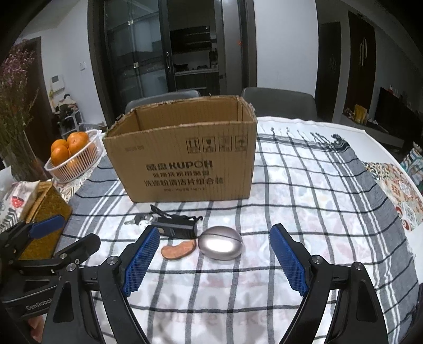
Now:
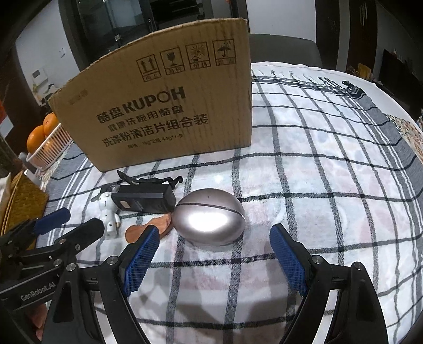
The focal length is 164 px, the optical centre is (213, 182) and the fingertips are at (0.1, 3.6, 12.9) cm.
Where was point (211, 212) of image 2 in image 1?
[222, 239]
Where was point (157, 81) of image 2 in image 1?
[197, 154]
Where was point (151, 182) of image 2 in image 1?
[182, 218]
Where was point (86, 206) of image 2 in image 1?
[120, 227]
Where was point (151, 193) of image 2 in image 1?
[183, 225]
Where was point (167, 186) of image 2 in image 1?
[194, 222]
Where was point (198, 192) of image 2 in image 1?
[214, 227]
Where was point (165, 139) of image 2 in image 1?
[192, 189]
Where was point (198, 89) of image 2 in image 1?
[221, 163]
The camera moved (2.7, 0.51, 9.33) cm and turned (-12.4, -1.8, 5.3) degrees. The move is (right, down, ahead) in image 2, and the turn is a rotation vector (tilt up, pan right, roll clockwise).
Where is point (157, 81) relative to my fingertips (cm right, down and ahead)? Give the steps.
Same point in image 1: (197, 154)
Lens distortion: too large to triangulate
Depth ≈ 11.7 cm
Right of the camera ≈ -4.9 cm
Down from the camera ≈ -8.8 cm
Offset = (right, down, depth) - fingertips = (-4.9, -8.8, 11.7) - (0.1, 3.6, 12.9) = (-5.0, -12.4, -1.2) cm
If I closed now, would that point be between the fingertips? no
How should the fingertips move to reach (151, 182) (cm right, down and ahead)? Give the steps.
Same point in image 1: (182, 218)
Lens distortion: small
Corrected for the turn = (182, 218) rotated by (12.4, 1.8, -5.3) degrees = (190, 184)
Disparity in x = 190 - 151 = 39 px
Pixels from centre = 190 - 213 = -23 px
Depth = (focal length * move right - pixels from centre * move ahead) / disparity = (164 * 2.7 - (-23) * 9.33) / 39 = (442.8 - (-214.59)) / 39 = 657.39 / 39 = 16.9 cm
Right of the camera ≈ -6.8 cm
Down from the camera ≈ 0.0 cm
Offset = (right, down, depth) - fingertips = (-6.8, 0.0, 16.9) - (0.1, 3.6, 12.9) = (-6.9, -3.6, 4.0) cm
If I closed now, would that point be between the fingertips? no
